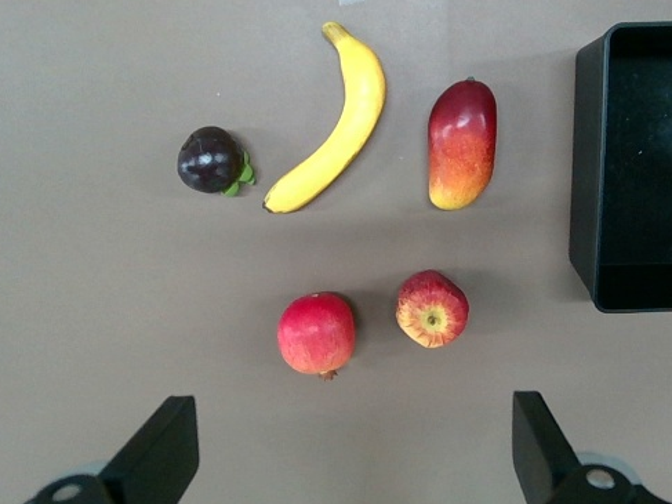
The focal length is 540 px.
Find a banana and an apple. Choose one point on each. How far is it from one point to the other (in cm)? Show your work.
Banana: at (319, 170), depth: about 50.3 cm
Apple: at (432, 304), depth: about 50.0 cm
Gap across the image: about 16.4 cm
Depth gap = 50.3 - 50.0 = 0.3 cm
Straight-line distance = sqrt(gap across the image^2 + depth gap^2) = sqrt(16.4^2 + 0.3^2) = 16.4 cm
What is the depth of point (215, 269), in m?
0.561
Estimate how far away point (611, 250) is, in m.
0.548
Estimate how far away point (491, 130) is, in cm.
48.1
